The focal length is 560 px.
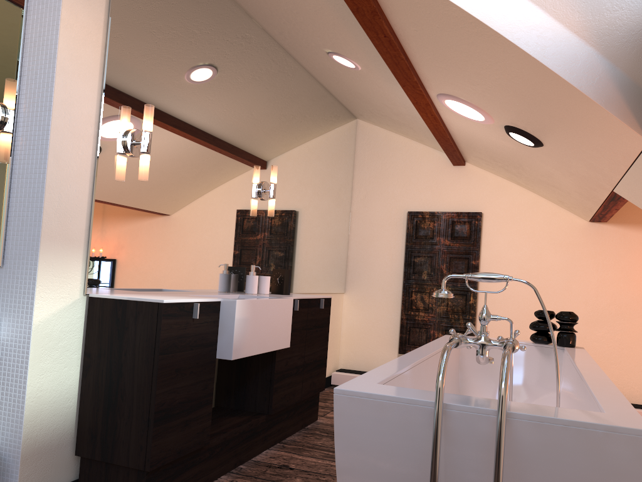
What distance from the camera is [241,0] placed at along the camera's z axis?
3160 millimetres

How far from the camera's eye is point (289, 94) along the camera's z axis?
391cm

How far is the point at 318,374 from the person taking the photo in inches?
145

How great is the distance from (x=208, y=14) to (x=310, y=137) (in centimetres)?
146

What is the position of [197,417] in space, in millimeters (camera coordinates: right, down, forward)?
(-530, 661, 2379)

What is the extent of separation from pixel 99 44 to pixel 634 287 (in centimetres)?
412

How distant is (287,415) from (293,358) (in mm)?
357

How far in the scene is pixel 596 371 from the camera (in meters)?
2.25

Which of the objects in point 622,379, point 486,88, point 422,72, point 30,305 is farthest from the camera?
point 622,379

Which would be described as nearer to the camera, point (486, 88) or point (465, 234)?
point (486, 88)

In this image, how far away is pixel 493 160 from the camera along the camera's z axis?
426cm

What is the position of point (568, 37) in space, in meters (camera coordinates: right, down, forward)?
(0.90, -0.82, 2.03)

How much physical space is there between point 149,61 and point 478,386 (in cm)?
253

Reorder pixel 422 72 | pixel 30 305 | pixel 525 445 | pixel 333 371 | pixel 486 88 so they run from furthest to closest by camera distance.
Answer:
1. pixel 333 371
2. pixel 422 72
3. pixel 486 88
4. pixel 30 305
5. pixel 525 445

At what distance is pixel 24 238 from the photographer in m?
2.05

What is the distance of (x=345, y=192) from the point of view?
5099 mm

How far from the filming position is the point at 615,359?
440 cm

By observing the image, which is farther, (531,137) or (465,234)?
(465,234)

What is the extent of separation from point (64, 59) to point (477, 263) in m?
3.59

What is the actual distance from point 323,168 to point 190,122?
6.08ft

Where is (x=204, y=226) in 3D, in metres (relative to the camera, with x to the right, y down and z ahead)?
(-0.63, -0.20, 2.98)

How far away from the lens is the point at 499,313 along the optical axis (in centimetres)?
473

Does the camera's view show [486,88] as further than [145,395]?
Yes
